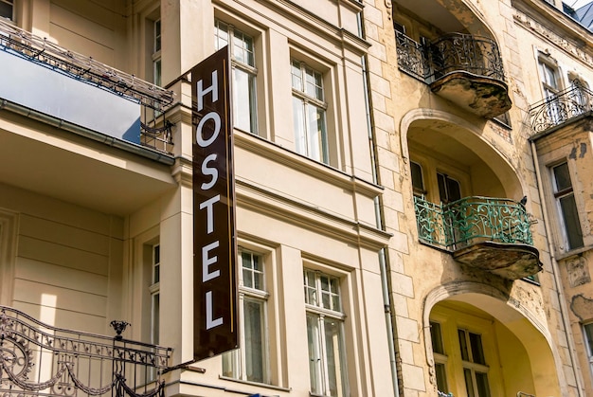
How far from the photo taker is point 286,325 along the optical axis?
1223cm

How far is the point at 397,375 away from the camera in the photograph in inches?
543

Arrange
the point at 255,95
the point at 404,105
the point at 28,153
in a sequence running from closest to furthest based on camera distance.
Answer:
1. the point at 28,153
2. the point at 255,95
3. the point at 404,105

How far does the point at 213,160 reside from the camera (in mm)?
11289

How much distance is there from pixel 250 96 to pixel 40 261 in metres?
4.27

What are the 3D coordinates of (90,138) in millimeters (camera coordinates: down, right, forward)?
(-731, -2525, 11109)

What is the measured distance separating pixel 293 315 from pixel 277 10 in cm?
505

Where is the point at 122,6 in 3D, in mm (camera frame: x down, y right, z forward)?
(-2935, -2653, 13836)

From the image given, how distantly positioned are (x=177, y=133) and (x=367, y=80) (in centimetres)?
509

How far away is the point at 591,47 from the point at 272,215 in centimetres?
1421

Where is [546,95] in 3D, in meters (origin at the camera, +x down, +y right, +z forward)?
(-2.43, 5.88, 21.36)

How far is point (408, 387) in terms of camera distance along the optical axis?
1383 centimetres

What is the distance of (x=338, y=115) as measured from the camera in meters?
14.9

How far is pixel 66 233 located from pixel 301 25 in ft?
17.9

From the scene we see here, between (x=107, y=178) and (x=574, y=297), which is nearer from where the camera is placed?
(x=107, y=178)

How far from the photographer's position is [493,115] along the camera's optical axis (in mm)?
18438

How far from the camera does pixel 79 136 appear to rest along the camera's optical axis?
36.2 ft

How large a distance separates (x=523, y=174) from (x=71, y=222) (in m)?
10.3

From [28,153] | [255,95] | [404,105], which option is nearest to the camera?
[28,153]

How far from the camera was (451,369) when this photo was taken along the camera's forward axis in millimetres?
16922

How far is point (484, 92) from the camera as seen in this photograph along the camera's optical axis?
17.9 metres

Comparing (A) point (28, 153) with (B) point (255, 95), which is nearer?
(A) point (28, 153)

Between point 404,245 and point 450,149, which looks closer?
point 404,245
